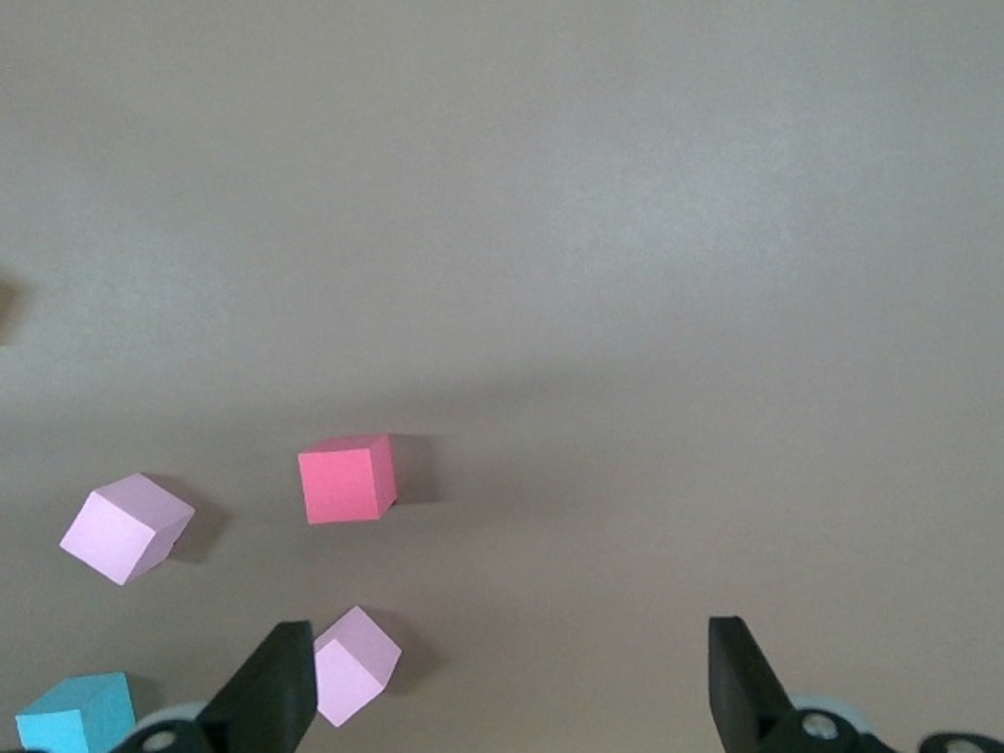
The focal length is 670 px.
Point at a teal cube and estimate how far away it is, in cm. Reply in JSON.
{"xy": [87, 714], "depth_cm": 58.3}
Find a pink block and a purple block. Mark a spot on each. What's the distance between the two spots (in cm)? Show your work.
Pink block: pixel (128, 523), depth: about 54.7 cm
Purple block: pixel (355, 653), depth: about 56.4 cm
Difference in the image plane: about 21.4 cm
Depth difference = 56.4 - 54.7 = 1.7 cm
Straight-line distance = sqrt(difference in the image plane^2 + depth difference^2) = sqrt(21.4^2 + 1.7^2) = 21.5 cm
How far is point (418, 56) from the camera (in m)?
0.542
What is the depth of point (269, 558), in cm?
61.8
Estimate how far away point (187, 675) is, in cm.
64.1
